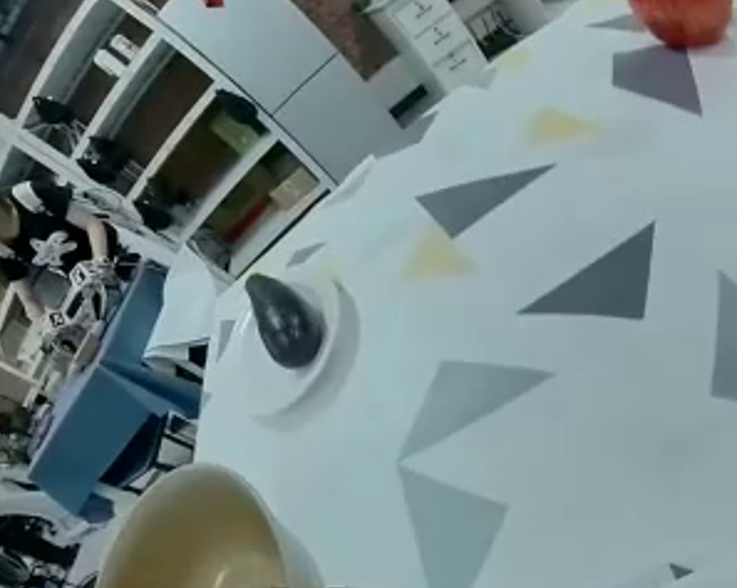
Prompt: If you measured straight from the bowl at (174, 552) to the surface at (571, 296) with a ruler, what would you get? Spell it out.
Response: twenty-one centimetres

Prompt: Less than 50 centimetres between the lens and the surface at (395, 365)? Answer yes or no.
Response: yes

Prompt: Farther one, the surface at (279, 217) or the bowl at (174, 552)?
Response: the surface at (279, 217)

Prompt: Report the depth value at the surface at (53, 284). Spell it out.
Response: two hundred twenty-seven centimetres

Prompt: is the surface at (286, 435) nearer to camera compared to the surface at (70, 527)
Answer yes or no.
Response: yes

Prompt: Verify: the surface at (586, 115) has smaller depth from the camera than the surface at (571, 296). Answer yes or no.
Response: no

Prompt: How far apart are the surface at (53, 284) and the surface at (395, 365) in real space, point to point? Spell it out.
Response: three hundred nine centimetres

